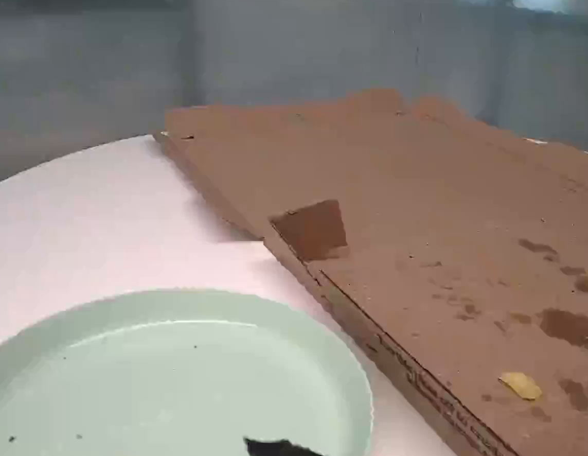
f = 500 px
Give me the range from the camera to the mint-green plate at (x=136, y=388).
I'd say 23.1 cm.
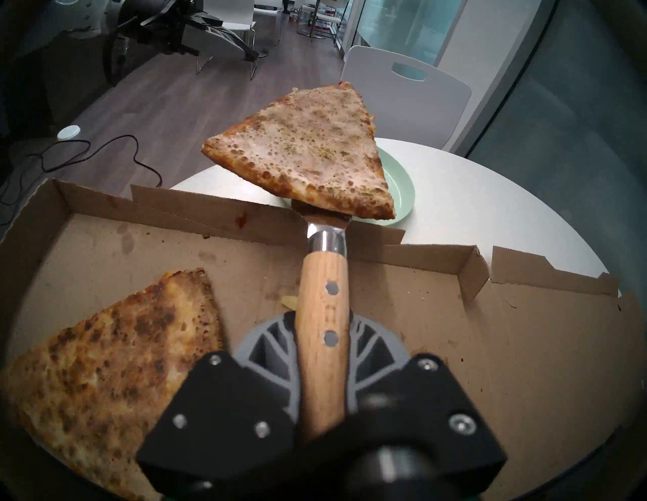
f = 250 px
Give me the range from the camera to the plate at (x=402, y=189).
I'd say 31.5 cm.
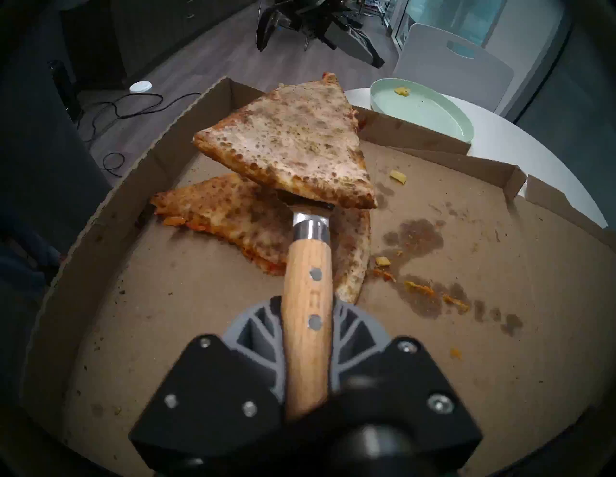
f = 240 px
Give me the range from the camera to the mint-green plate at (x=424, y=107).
I'd say 39.0 cm.
